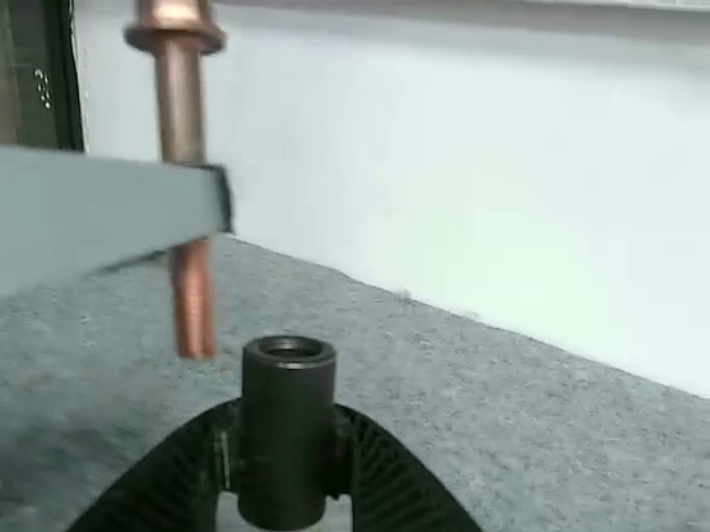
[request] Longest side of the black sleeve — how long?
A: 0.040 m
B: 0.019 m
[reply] A: 0.040 m
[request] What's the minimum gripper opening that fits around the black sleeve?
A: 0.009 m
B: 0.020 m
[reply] B: 0.020 m
